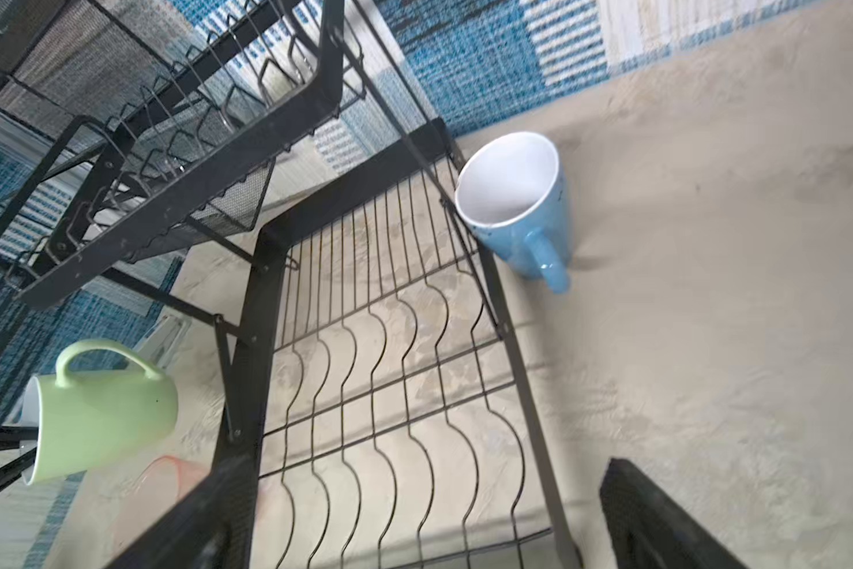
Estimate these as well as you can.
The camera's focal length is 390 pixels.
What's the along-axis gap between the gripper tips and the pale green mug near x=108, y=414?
Only counting the approach direction, the pale green mug near x=108, y=414 is forward of the fingertip plane by 0.188 m.
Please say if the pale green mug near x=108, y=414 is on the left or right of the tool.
For alignment with the pale green mug near x=108, y=414, the direction of travel is left.
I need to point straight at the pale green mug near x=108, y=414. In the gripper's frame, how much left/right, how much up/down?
The alignment correction needed for the pale green mug near x=108, y=414 in gripper coordinates is 0.284 m to the left and 0.176 m down.
